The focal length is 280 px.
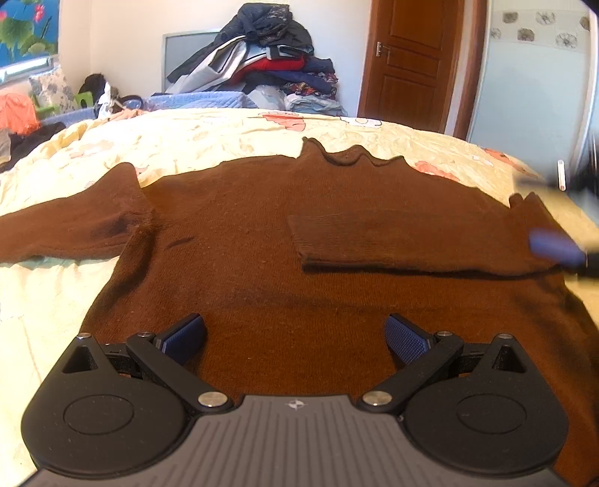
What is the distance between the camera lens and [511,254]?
203 mm

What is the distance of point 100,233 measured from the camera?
181 millimetres

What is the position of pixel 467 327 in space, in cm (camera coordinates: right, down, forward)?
(10.8, 4.8, 14.6)

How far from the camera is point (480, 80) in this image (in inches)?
40.05

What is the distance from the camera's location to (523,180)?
444 millimetres

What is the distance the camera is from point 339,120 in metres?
0.587

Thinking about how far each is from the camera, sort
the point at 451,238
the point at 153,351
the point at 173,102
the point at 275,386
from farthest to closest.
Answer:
the point at 173,102
the point at 451,238
the point at 275,386
the point at 153,351

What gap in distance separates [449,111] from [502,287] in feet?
8.892

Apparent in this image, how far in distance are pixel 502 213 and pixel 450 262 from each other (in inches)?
6.66

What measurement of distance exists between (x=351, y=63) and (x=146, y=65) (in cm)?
182.3

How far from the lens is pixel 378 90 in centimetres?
204.5

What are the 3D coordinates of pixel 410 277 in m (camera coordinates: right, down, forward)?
(0.079, 0.018, 0.180)

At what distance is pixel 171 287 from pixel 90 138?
1.611ft

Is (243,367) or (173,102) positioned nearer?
(243,367)

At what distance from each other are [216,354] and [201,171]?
22.2 centimetres

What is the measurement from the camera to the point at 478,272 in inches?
7.45

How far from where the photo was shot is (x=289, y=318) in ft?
0.484

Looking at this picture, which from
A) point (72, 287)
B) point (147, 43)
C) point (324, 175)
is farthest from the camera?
point (147, 43)

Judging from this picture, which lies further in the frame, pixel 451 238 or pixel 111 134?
pixel 111 134

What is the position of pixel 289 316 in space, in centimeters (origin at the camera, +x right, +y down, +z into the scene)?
(-0.3, 3.5, 14.9)

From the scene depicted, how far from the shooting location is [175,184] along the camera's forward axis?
0.839 feet

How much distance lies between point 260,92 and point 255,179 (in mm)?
1704

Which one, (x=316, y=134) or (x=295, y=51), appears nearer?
(x=316, y=134)
